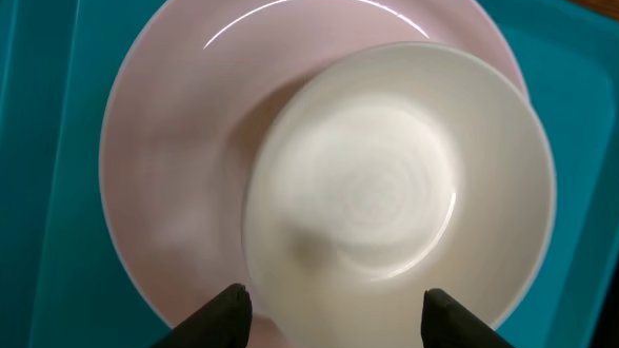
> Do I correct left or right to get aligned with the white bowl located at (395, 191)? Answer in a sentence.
Aligning the TCP with the white bowl located at (395, 191) requires a shift to the right.
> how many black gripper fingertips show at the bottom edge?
Two fingertips are visible.
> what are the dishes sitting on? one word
tray
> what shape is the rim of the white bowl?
round, roughly circular
